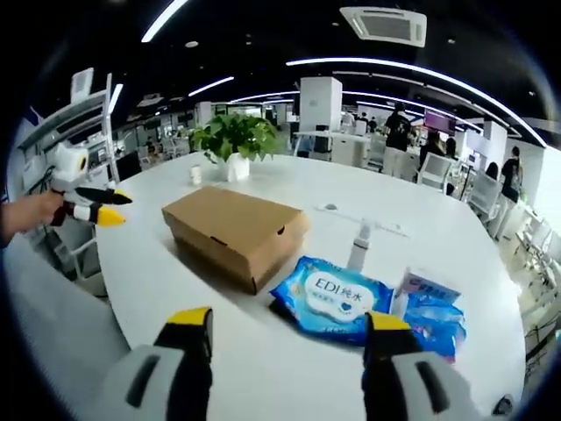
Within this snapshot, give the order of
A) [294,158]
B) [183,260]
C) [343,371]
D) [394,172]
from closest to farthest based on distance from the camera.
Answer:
[343,371]
[183,260]
[294,158]
[394,172]

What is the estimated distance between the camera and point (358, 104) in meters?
5.192

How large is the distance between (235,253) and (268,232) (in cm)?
6.1

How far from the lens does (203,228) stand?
29.3 centimetres

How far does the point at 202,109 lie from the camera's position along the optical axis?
202.54 inches

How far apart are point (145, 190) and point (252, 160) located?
612 mm

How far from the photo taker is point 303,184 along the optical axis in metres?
0.726

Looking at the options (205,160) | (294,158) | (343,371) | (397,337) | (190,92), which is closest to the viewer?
(397,337)

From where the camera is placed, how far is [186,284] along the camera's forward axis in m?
0.298

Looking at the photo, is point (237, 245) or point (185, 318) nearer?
point (185, 318)

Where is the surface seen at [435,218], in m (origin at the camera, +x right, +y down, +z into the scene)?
(0.532, -0.025, 0.513)

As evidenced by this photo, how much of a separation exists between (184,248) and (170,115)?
7.161m

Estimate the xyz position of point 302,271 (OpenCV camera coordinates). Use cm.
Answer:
(2.4, 7.5, 29.5)

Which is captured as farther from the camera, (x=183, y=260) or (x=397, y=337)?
(x=183, y=260)

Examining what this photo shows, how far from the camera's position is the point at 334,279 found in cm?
27.9

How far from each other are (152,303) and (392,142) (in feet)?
9.818

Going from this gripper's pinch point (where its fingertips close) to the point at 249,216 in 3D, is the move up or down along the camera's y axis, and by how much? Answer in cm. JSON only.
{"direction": "up", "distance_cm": 7.2}

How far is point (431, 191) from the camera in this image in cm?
75.6

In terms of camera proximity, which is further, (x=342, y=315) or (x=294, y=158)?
(x=294, y=158)

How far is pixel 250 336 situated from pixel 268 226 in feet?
0.567

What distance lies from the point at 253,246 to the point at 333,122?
588.2 centimetres

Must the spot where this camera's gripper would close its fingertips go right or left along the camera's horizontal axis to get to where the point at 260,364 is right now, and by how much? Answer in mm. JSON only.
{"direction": "left", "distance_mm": 47}

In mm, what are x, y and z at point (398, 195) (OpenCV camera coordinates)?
(467, -129, 675)

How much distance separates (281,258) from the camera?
1.063 ft

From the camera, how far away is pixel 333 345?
0.701 ft

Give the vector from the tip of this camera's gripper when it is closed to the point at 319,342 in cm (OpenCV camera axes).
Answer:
(3.3, 10.8, 9.1)

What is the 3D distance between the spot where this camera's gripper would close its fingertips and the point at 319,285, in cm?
15.2
